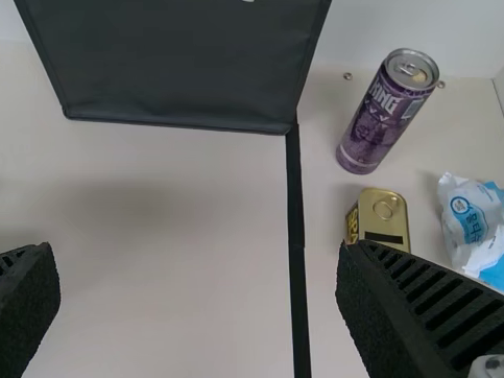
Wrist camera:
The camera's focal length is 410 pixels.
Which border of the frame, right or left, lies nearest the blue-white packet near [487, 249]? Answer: right
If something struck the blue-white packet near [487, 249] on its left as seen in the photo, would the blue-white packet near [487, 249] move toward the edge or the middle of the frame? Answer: the edge
